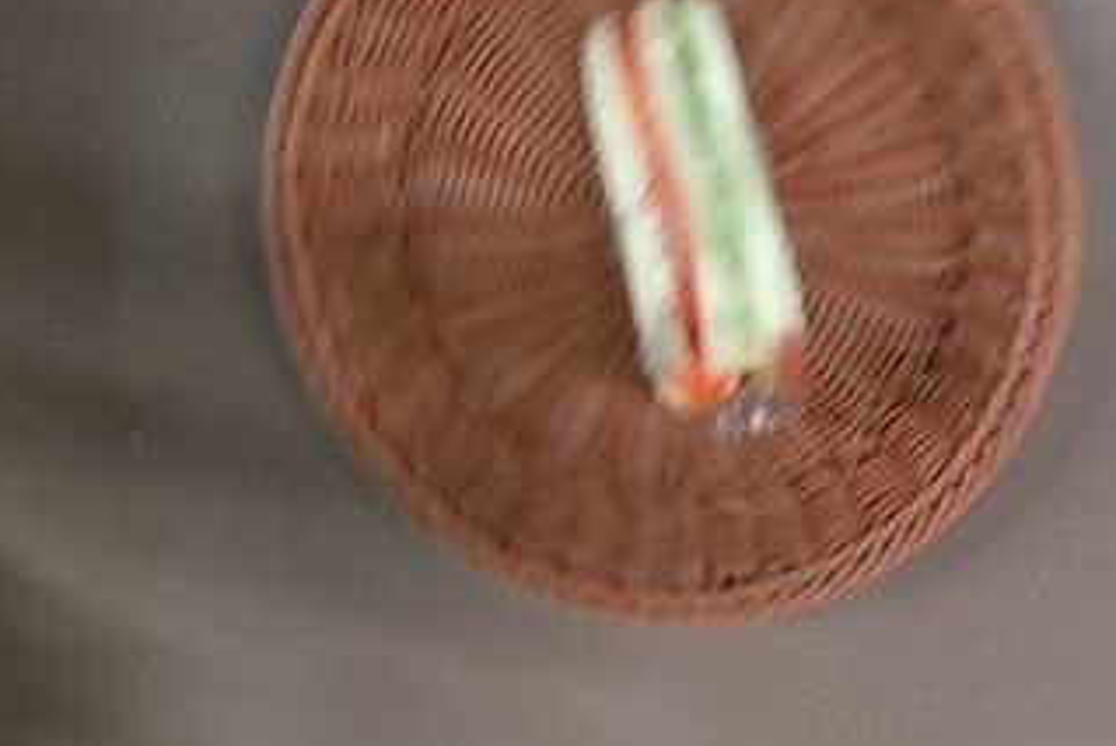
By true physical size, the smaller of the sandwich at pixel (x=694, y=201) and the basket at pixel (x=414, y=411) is the sandwich.
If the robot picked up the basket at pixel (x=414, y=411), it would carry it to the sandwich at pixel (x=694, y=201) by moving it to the right in the frame.
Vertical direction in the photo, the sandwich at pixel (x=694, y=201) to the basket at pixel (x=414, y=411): down.
